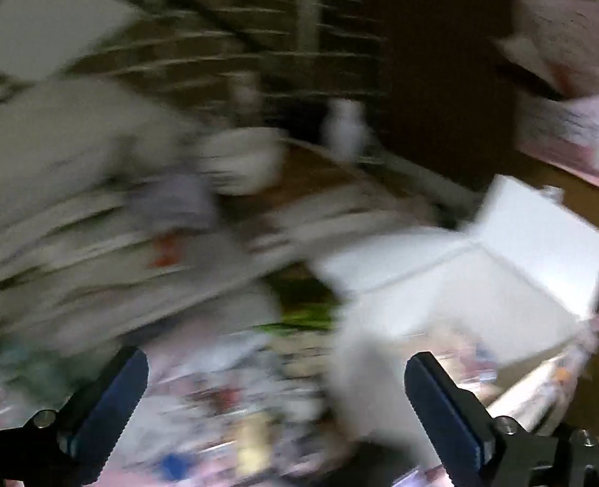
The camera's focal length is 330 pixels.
Point column 432, row 486 or point column 349, row 97: which one is farther away from the camera?
Point column 349, row 97
Which sits in front relative to the camera, point column 153, row 376 or point column 441, row 113?
Point column 153, row 376
For this image, determine the depth of point column 62, row 342. [centimetres] Round it.
28 centimetres
